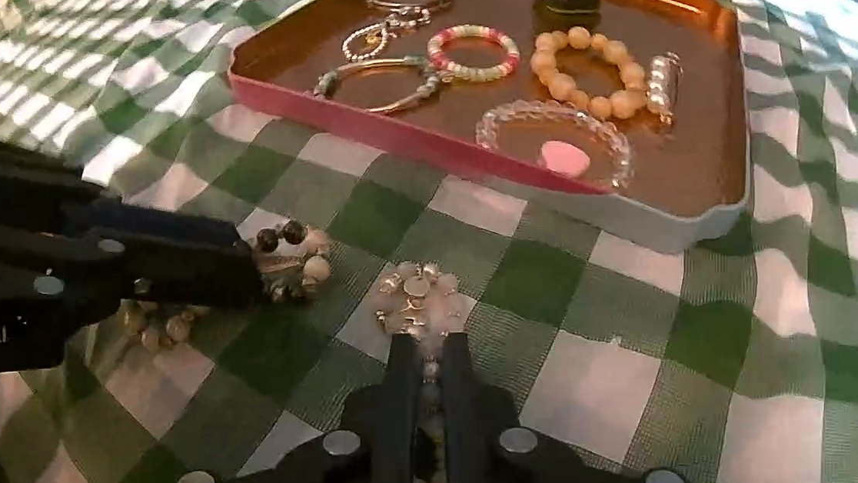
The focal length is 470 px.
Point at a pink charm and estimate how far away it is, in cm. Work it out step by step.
Position in the image: (557, 155)
Edges: (540, 150), (588, 167)
Apparent span = sqrt((588 - 540)**2 + (167 - 150)**2) = 51 px
Physical span ~ 2.0 cm
Distance from the camera = focal length * physical span / apparent span = 470 * 2.0 / 51 = 18.4 cm
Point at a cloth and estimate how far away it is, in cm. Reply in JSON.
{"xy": [630, 350], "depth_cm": 12.3}
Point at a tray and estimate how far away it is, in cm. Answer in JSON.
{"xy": [686, 190], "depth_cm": 16.5}
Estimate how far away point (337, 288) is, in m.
0.14
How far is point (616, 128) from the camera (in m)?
0.19
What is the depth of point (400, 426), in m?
0.08
